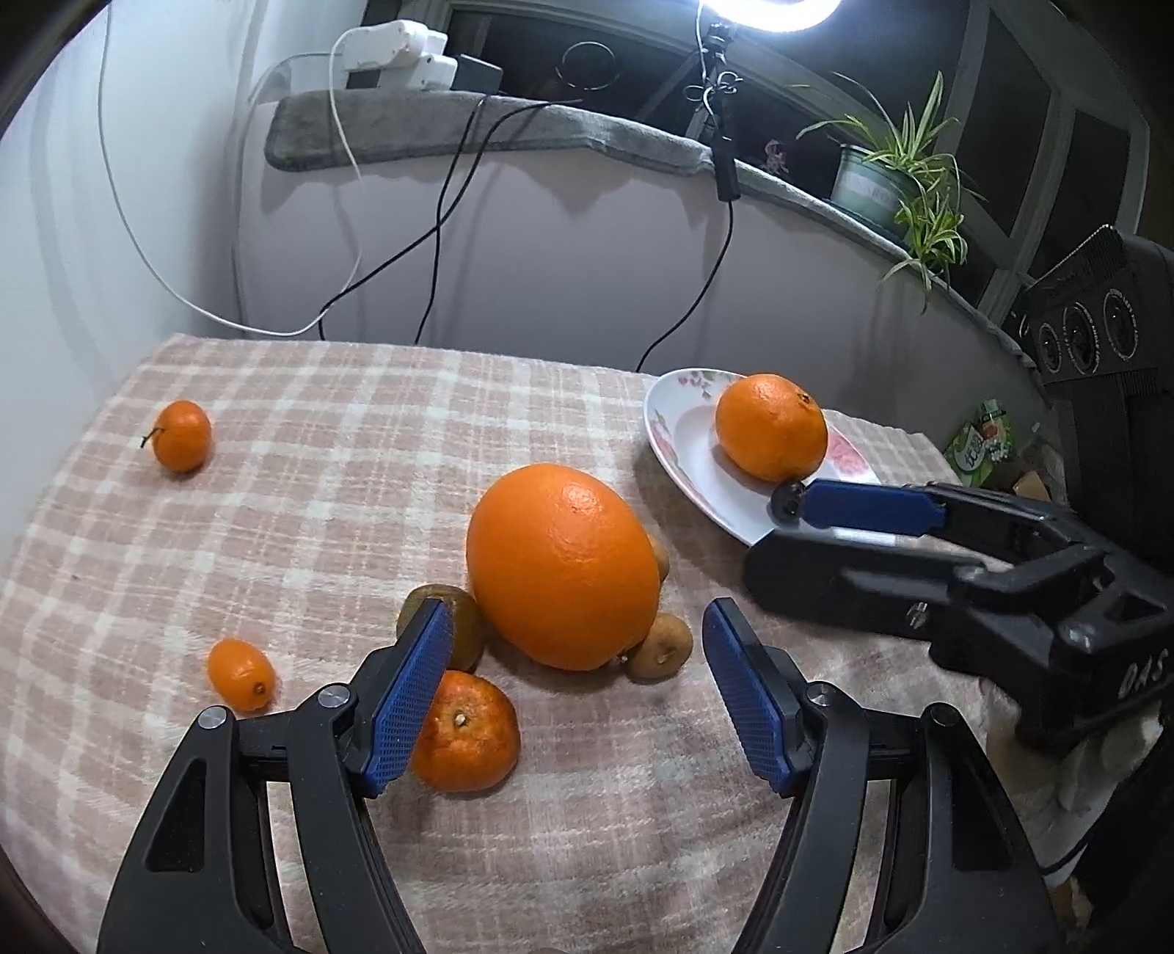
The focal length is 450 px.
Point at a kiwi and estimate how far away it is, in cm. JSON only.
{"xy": [466, 631], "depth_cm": 14.2}
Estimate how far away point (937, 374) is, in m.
0.575
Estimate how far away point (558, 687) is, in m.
0.157
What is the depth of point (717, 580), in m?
0.216
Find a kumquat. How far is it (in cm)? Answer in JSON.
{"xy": [241, 674], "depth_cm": 10.7}
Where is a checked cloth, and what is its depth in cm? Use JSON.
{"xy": [293, 528], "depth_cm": 17.3}
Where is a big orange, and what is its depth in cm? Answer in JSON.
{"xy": [564, 566], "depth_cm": 13.3}
